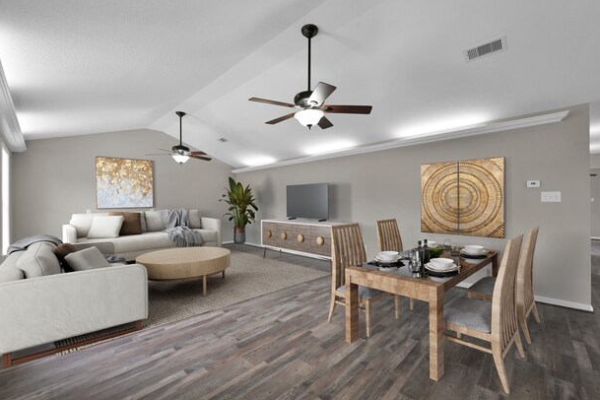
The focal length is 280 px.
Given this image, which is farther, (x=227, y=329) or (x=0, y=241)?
(x=0, y=241)

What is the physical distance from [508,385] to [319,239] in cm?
308

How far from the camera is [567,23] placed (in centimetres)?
219

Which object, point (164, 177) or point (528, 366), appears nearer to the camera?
point (528, 366)

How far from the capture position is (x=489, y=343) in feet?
6.95

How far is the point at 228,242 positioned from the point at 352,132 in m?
4.69

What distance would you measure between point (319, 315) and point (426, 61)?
2805 millimetres

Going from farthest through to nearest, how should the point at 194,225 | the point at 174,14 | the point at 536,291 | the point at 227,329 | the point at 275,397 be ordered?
the point at 194,225 → the point at 536,291 → the point at 227,329 → the point at 174,14 → the point at 275,397

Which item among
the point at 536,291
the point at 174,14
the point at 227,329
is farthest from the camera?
the point at 536,291

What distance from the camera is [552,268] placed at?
310 centimetres

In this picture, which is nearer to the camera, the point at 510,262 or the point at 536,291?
the point at 510,262

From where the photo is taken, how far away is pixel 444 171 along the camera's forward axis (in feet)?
12.6

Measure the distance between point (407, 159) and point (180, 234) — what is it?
4399 millimetres

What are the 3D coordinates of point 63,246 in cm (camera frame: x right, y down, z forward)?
(-237, 47, 282)

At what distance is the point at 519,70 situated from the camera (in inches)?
107

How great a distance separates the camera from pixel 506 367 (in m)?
1.93

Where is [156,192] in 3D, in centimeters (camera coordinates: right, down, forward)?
(-333, -17, 652)

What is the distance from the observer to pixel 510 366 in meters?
1.93

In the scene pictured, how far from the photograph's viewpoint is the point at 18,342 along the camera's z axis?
205 cm

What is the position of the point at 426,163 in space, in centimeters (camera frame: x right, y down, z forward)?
(183, -53, 403)

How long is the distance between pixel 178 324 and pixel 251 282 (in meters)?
1.37

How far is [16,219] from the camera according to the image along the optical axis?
4.96 meters

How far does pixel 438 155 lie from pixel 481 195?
77cm
